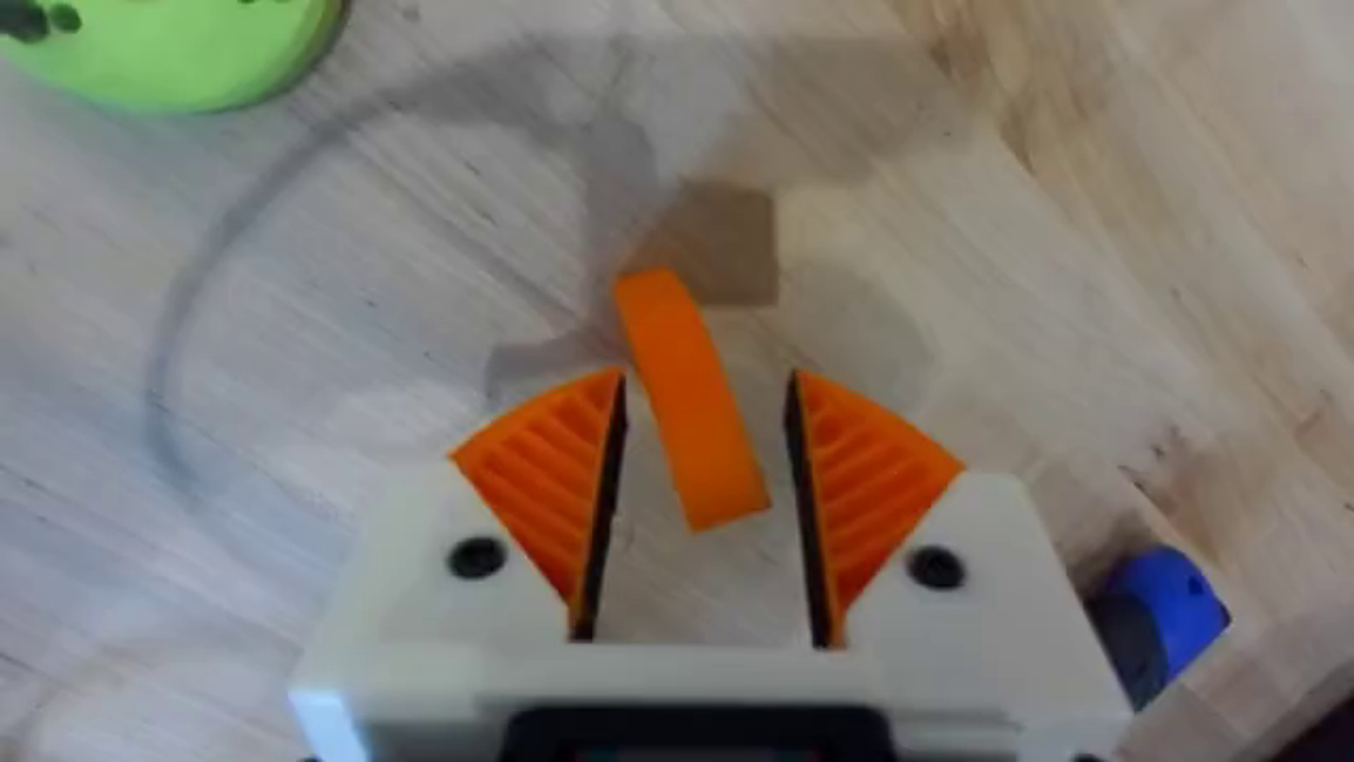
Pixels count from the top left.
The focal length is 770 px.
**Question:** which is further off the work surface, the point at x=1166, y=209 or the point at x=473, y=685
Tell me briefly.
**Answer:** It's the point at x=473, y=685.

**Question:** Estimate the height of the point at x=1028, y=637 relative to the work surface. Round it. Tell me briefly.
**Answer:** Its height is 6 inches.

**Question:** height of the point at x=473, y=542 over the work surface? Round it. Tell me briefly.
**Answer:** It's 5 inches up.

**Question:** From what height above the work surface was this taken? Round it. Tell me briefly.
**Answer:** The camera is at 9 inches.

